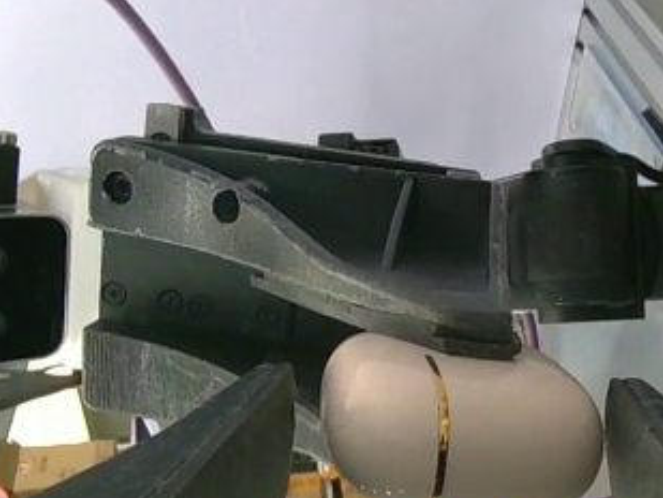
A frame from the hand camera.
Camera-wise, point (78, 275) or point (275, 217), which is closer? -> point (275, 217)
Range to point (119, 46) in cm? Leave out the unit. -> 68.2
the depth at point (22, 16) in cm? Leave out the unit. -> 66.4
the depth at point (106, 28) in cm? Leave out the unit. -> 67.2
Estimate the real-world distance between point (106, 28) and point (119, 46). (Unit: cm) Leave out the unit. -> 1.6
